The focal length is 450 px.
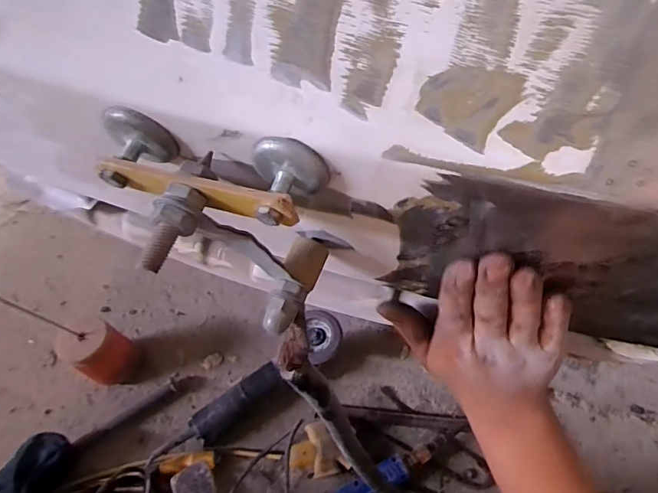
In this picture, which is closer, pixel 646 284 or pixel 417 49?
pixel 417 49

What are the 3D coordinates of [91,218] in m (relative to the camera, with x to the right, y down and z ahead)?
(-0.194, -0.023, 0.380)

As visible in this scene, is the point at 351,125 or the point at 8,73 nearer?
the point at 351,125

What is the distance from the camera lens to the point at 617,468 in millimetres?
734

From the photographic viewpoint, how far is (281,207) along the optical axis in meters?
0.183

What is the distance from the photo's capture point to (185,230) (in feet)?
0.635

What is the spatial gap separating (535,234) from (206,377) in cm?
74.0

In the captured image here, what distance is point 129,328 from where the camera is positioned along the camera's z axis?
88.9 cm

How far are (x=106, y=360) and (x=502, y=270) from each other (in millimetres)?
710

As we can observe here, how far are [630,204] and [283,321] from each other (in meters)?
0.166

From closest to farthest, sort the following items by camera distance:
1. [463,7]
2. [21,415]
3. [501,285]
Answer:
[463,7], [501,285], [21,415]

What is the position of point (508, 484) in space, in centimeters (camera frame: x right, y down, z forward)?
(12.7, 16.8, 31.1)

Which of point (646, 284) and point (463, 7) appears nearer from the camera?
point (463, 7)

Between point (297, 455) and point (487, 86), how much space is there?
2.278 feet

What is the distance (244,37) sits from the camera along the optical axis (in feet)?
0.556

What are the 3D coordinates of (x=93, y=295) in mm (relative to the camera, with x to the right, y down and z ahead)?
(-470, 97, 927)

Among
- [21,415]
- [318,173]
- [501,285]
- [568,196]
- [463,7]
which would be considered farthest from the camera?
[21,415]

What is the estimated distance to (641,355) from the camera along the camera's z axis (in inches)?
11.50

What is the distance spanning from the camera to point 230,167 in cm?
22.6

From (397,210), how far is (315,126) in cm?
5.5

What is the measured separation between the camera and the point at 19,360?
0.860 metres

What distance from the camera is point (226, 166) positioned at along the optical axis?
22.5 centimetres

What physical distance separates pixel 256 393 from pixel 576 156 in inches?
26.96
